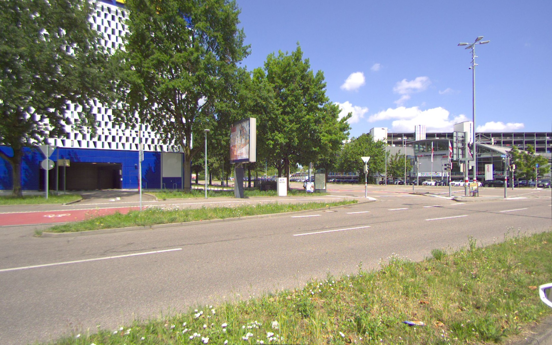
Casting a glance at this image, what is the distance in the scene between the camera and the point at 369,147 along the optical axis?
72.1m

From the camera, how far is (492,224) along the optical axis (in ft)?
29.0

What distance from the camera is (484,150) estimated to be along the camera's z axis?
6614 cm

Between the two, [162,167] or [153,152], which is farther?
[153,152]

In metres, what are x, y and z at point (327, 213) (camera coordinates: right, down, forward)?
(2.14, 1.61, 12.29)

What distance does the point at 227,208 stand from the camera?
11.9 m

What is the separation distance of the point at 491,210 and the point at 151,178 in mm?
34380

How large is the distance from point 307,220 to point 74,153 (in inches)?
1254

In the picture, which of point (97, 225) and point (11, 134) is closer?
point (97, 225)

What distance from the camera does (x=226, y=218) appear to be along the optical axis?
1071 cm

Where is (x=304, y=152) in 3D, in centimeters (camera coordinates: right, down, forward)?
(290, -232, 3109)

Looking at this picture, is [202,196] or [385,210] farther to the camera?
[202,196]

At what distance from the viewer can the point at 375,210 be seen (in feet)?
44.3

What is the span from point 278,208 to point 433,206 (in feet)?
28.0

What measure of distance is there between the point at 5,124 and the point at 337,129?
1104 inches

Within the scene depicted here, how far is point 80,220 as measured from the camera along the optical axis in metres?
9.61

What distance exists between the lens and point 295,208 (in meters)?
13.4

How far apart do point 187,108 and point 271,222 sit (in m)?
16.1

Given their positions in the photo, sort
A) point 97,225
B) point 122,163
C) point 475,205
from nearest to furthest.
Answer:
point 97,225
point 475,205
point 122,163

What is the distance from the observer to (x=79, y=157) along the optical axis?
3152cm

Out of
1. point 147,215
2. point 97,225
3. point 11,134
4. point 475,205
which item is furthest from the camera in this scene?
point 11,134

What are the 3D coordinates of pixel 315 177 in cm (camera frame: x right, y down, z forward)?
(442, 34, 3338)

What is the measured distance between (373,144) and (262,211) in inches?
2615
